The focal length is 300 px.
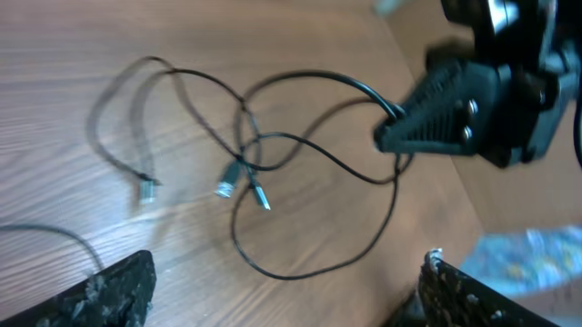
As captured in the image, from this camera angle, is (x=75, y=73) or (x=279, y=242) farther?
(x=279, y=242)

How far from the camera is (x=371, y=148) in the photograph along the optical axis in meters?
0.73

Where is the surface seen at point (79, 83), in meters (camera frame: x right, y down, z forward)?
(-0.295, -0.112, 0.406)

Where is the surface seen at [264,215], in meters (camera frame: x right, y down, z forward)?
(-0.048, 0.089, 0.508)

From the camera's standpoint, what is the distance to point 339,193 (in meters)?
0.63

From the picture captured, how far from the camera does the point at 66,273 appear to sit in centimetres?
33.9

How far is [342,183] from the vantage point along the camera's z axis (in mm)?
639

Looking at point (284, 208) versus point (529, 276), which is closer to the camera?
point (284, 208)

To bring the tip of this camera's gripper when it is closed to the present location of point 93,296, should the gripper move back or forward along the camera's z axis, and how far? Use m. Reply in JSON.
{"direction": "back", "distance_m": 0.029}

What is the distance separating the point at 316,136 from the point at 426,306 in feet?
1.83

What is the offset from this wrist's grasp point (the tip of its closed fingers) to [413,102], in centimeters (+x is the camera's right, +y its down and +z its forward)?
(8.5, -7.7, 11.0)

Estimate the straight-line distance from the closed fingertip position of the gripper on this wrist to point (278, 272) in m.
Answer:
0.42

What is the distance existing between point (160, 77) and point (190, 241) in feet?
0.87

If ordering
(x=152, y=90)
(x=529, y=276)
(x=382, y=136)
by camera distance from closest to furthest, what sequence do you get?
(x=382, y=136) → (x=152, y=90) → (x=529, y=276)

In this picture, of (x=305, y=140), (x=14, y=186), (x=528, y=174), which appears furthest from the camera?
(x=528, y=174)

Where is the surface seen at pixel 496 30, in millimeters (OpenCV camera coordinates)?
(127, -83, 181)

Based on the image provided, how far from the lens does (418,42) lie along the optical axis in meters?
0.95

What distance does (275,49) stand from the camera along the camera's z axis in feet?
2.12

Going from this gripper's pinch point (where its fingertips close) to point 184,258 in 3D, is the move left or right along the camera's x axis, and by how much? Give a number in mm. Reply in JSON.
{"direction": "left", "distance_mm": 151}

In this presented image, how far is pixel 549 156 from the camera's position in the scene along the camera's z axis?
0.79 metres

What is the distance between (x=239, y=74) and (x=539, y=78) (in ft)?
1.58

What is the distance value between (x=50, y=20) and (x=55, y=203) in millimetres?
260

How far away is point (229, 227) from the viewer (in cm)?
46.6

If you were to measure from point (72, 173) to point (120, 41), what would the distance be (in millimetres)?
221

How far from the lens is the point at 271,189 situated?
0.53 metres

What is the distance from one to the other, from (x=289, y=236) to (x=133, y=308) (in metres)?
0.45

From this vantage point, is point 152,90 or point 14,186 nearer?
point 14,186
